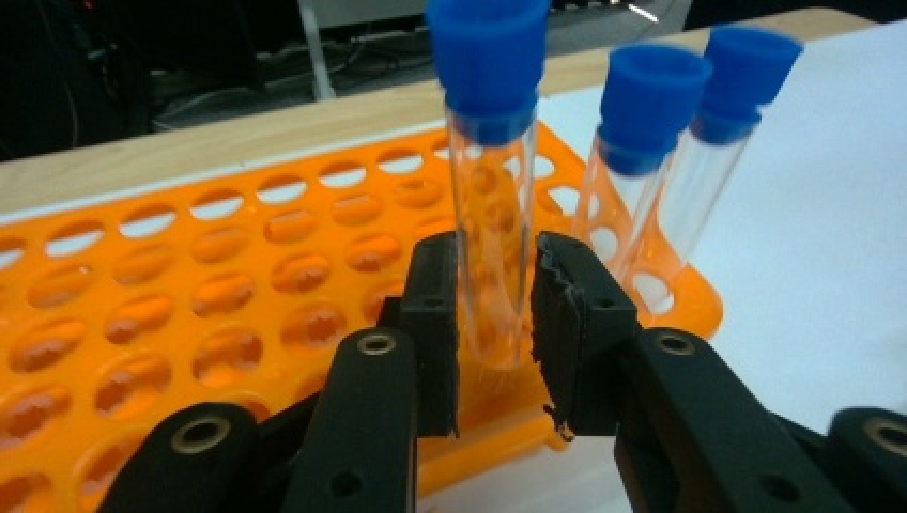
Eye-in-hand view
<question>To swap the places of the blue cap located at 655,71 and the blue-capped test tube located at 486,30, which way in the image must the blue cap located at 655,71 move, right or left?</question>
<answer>left</answer>
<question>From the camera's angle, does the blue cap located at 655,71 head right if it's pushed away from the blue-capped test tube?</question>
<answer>yes</answer>
